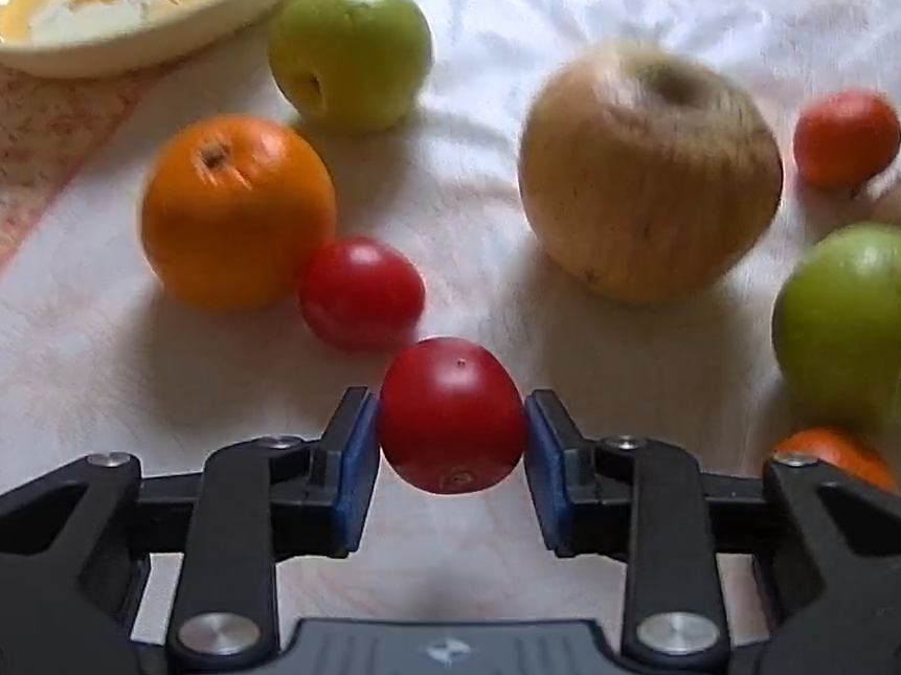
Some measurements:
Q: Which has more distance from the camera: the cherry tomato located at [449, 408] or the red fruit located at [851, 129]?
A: The red fruit.
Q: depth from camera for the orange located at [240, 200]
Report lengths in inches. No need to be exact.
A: 8 in.
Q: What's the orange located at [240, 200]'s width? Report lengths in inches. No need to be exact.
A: 2 in.
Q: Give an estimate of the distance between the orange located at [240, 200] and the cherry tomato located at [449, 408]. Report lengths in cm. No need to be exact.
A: 10 cm.
